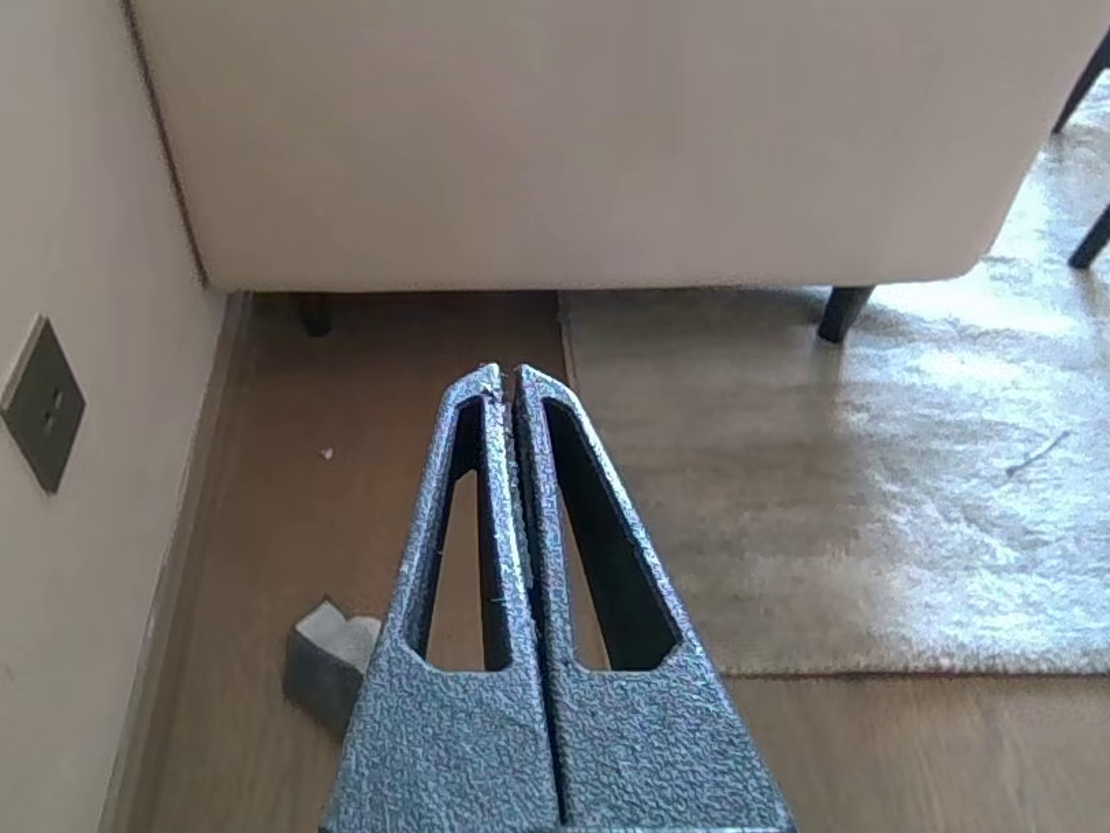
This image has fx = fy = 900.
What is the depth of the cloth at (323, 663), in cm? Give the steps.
Physical span: about 10.0 cm
Opposite edges: (306, 713), (342, 612)
Span in pixels = sqrt((342 - 306)^2 + (713 - 612)^2) = 107 px
Depth = focal length * physical span / span in pixels = 900 * 10.0 / 107 = 84.1 cm
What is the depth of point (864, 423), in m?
1.02
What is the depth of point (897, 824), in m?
0.74
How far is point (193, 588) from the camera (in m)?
0.88
